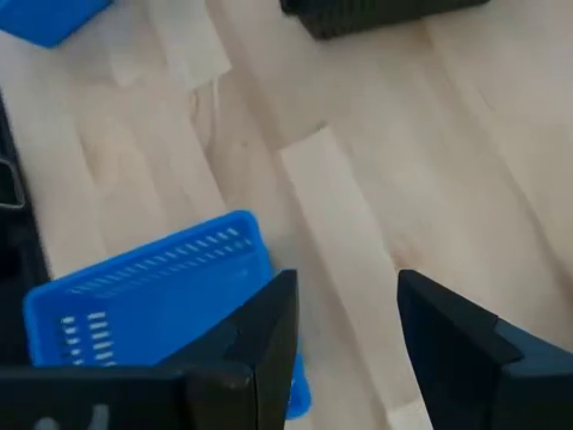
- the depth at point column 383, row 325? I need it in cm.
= 24.6
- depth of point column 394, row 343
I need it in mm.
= 242
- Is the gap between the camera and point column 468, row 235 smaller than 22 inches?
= Yes
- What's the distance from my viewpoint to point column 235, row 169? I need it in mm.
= 291
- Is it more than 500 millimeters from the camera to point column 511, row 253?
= No
